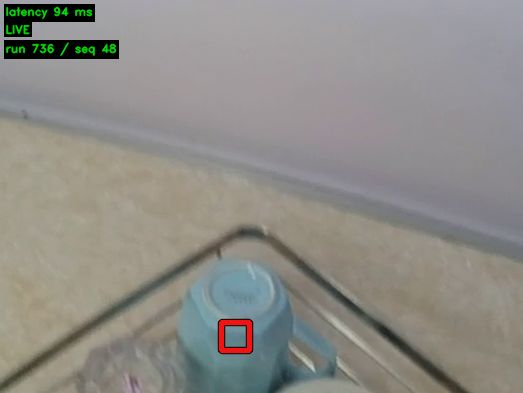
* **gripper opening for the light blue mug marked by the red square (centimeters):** 7.8
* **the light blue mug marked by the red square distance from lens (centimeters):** 37.1
